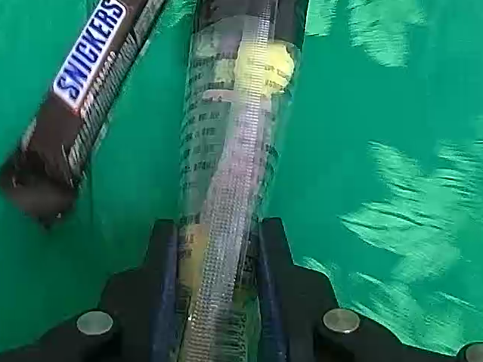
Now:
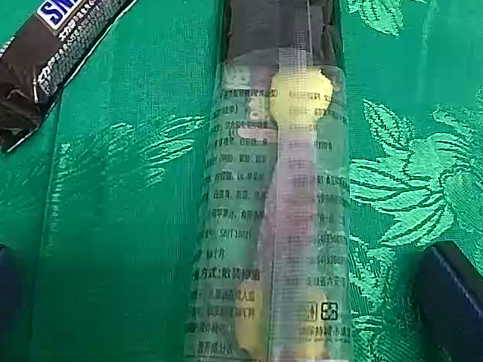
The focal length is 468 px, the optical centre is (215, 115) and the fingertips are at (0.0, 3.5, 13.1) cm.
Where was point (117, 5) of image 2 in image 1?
[128, 62]
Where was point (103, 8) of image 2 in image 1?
[117, 71]
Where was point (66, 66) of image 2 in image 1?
[89, 138]
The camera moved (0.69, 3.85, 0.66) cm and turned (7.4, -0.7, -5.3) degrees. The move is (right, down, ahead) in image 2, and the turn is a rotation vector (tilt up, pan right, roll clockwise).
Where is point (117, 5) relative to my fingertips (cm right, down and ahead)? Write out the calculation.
Match in image 1: (128, 62)
Lens distortion: small
Without the rotation = (128, 62) rotated by (-7.4, 0.7, 5.3) degrees = (137, 115)
Disparity in y = 115 - 5 = 110 px
Pixels from centre = 115 - 115 = 0 px
Depth = (focal length * move down - pixels from centre * move ahead) / disparity = (468 * 3.85 - 0 * 0.66) / 110 = (1801.8 - 0) / 110 = 1801.8 / 110 = 16.4 cm
Right of the camera: about -3.5 cm
Down from the camera: about -4.0 cm
From the fingertips = (right, down, depth) - fingertips = (-3.5, -4.0, 16.4) - (0.0, 3.5, 13.1) = (-3.5, -7.5, 3.3) cm
Between the fingers? no
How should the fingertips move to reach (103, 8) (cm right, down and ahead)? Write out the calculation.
Match in image 1: (117, 71)
Lens distortion: small
Without the rotation = (117, 71) rotated by (-7.4, 0.7, 5.3) degrees = (125, 123)
Disparity in y = 123 - 8 = 115 px
Pixels from centre = 123 - 115 = 8 px
Depth = (focal length * move down - pixels from centre * move ahead) / disparity = (468 * 3.85 - 8 * 0.66) / 115 = (1801.8 - 5.28) / 115 = 1796.52 / 115 = 15.6 cm
Right of the camera: about -3.9 cm
Down from the camera: about -3.7 cm
From the fingertips = (right, down, depth) - fingertips = (-3.9, -3.7, 15.6) - (0.0, 3.5, 13.1) = (-3.9, -7.2, 2.5) cm
Between the fingers? no
